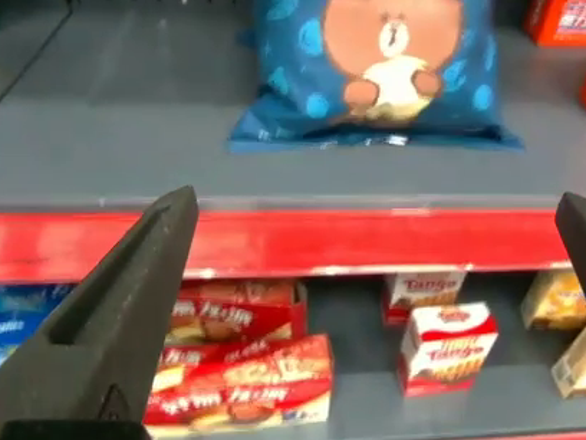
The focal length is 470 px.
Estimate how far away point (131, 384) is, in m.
0.08
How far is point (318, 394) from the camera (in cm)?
58.1
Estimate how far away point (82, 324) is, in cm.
8.0
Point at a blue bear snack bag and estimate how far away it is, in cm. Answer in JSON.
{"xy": [375, 33], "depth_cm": 30.6}
